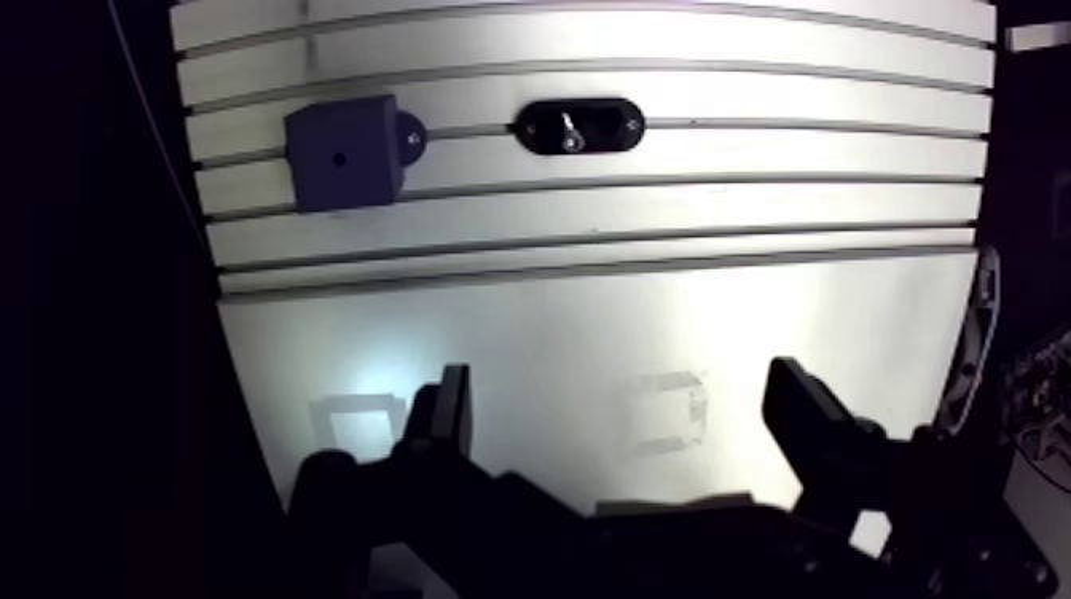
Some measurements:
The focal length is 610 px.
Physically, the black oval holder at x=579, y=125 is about 10.8 centimeters in length.
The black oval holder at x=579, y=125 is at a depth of 46.7 centimeters.
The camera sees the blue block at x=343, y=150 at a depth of 41.5 centimeters.
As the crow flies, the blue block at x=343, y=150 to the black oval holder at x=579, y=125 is 18.3 centimeters.
